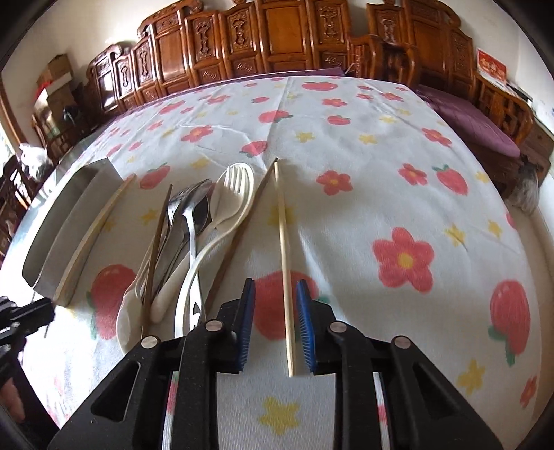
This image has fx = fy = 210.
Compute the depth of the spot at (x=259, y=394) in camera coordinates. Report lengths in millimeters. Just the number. 105
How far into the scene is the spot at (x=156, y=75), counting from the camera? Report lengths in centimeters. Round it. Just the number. 95
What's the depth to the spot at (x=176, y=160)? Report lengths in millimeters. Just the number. 265
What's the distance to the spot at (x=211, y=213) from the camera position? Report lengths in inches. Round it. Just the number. 7
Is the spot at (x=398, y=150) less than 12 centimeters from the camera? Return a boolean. False
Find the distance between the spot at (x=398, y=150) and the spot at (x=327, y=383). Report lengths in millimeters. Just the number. 257
